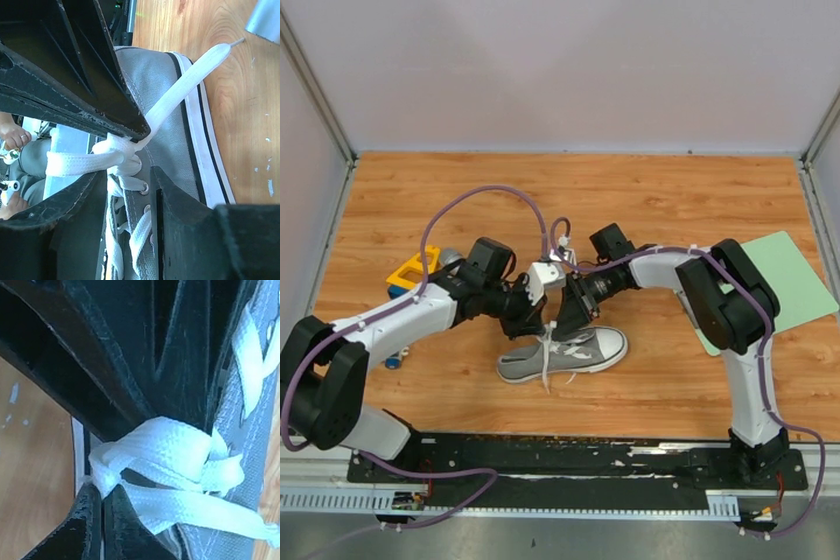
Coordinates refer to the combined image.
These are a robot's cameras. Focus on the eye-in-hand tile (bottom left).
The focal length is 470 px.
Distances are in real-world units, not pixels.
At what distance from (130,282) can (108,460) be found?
0.049 metres

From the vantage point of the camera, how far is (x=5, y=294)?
0.123 m

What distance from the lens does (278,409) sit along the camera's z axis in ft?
0.778

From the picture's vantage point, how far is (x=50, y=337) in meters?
0.134

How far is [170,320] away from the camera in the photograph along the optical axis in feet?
0.367

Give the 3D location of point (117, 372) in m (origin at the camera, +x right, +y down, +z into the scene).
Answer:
(-0.005, -0.010, 0.106)

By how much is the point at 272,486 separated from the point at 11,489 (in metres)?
0.128

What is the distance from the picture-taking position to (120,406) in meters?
0.117

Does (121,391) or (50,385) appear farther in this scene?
(50,385)

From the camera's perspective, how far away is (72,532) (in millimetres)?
99

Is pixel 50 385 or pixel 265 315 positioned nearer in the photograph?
pixel 50 385

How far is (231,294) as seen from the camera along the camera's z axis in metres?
0.124

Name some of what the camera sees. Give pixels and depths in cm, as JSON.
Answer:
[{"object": "knot", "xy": [166, 457], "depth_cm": 12.1}]

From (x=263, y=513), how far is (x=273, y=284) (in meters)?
0.116

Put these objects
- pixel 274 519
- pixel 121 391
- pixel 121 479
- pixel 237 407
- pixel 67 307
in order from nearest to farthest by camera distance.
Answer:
pixel 67 307 → pixel 121 391 → pixel 121 479 → pixel 237 407 → pixel 274 519

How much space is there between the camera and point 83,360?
0.107 meters

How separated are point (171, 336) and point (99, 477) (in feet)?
0.147

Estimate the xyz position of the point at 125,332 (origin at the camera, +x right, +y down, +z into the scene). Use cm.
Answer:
(-0.4, -2.0, 10.8)
